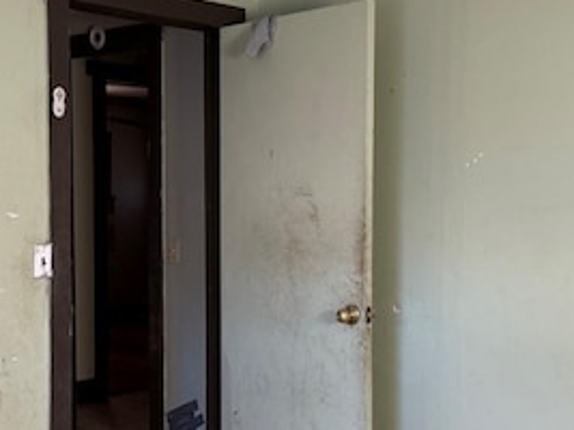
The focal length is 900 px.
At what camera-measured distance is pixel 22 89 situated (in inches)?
115

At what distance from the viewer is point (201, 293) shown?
163 inches

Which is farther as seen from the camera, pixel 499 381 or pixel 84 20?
pixel 84 20

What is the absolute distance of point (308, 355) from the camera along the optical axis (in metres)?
3.30

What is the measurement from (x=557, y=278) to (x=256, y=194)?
1147mm

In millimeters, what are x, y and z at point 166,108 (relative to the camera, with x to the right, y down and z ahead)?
(-574, -504, 4270)

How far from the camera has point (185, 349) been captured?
4.22 metres

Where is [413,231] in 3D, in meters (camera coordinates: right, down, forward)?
(0.45, 0.06, 3.25)

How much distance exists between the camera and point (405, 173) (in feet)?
10.7

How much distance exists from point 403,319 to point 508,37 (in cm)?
104

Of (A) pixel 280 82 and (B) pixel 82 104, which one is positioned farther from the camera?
(B) pixel 82 104

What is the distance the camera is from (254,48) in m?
3.41

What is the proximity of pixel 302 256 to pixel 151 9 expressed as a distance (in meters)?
1.06

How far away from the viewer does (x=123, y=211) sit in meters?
8.36

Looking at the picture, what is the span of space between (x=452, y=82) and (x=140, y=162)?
5959mm

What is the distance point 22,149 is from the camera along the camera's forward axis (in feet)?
9.58

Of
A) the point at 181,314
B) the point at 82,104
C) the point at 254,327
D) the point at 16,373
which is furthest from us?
the point at 82,104

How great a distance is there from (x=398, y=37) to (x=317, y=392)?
4.30 feet

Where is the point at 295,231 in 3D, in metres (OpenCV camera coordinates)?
(0.03, 0.06, 3.33)

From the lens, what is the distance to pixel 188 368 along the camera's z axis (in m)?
4.20

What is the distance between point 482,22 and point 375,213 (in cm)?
77

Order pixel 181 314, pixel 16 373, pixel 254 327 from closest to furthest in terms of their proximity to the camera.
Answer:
pixel 16 373, pixel 254 327, pixel 181 314

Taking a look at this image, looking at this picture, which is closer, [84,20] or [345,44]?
[345,44]
